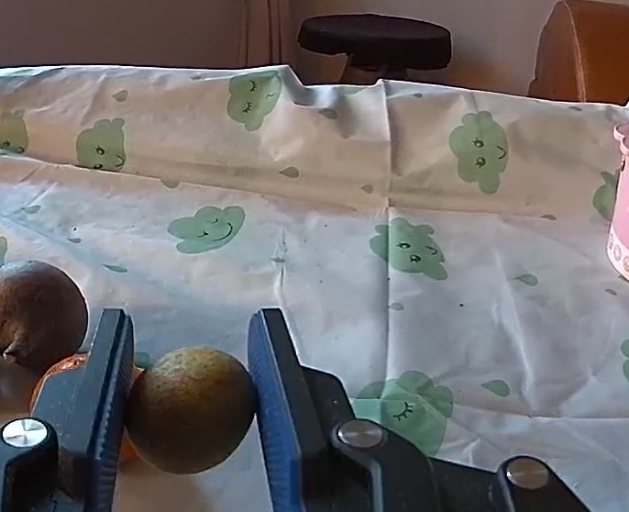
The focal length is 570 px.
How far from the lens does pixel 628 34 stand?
113.6cm

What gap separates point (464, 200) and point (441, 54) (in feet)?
5.778

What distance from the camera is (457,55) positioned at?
2.321 meters

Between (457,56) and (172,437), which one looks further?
(457,56)

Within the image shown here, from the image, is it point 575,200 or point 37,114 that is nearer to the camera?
point 575,200

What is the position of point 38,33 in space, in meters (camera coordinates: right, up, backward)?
(-0.777, 0.634, -1.378)

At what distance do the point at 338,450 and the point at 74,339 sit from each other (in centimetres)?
17.5

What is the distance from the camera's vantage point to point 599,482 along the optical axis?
0.638ft

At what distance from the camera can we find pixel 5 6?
124.6 cm

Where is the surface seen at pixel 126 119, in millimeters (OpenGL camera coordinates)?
(-145, 106, -412)

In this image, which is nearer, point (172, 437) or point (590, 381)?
point (172, 437)

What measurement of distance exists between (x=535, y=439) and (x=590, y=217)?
21.7 centimetres

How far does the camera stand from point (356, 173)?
1.279ft

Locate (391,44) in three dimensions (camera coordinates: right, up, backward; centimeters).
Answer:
(29.9, 73.5, -190.4)

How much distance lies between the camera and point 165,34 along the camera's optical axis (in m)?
1.883

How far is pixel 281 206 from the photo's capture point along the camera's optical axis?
1.236ft

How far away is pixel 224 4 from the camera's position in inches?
84.41

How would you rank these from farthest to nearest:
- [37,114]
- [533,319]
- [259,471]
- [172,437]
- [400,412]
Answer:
1. [37,114]
2. [533,319]
3. [400,412]
4. [259,471]
5. [172,437]

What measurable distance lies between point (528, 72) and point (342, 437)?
248.2 cm

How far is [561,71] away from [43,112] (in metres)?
1.301

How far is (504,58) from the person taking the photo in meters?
2.248

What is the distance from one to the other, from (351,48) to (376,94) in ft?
5.384

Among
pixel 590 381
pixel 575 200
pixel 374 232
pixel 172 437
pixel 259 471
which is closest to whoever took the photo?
pixel 172 437
